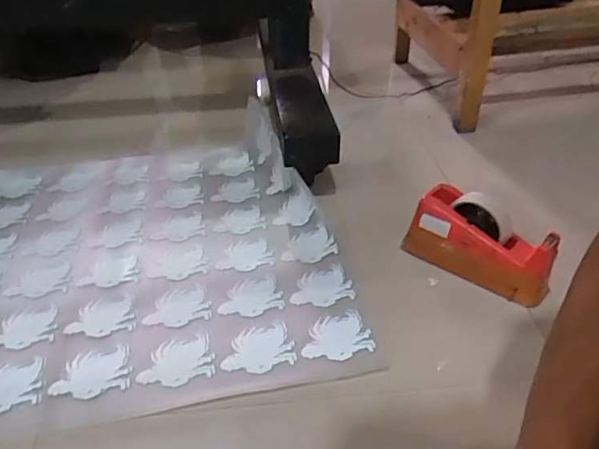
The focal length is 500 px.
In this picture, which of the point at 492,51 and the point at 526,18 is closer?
the point at 492,51

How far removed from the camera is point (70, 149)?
1.22 meters

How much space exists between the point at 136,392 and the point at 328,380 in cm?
22.4

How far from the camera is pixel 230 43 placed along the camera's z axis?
5.710 feet

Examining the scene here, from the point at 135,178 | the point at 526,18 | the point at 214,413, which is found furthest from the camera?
the point at 526,18

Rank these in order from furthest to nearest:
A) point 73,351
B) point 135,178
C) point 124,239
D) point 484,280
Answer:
point 135,178 → point 124,239 → point 484,280 → point 73,351

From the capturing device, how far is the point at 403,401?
0.57 meters

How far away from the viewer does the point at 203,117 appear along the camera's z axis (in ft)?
4.03

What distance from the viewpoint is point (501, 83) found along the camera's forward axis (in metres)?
1.33

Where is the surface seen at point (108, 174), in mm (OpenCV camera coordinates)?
(-380, -100, 1001)

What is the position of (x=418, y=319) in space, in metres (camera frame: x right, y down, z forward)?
(0.162, 0.129, 0.683)

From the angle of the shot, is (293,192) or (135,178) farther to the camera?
(135,178)

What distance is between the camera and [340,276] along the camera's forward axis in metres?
0.73

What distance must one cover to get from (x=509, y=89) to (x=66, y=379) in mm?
1227

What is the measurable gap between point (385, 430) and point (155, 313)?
1.107 feet

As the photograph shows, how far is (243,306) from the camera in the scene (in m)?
0.69

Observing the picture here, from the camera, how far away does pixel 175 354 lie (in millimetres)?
630

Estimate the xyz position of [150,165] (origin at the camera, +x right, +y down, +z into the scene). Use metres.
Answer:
(-0.301, -0.119, 1.016)

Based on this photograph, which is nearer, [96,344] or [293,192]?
[96,344]

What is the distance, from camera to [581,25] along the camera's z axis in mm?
1257

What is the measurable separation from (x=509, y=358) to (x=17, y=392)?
0.59m

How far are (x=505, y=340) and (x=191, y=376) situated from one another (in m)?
0.40

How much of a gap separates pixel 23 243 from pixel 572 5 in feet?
4.34
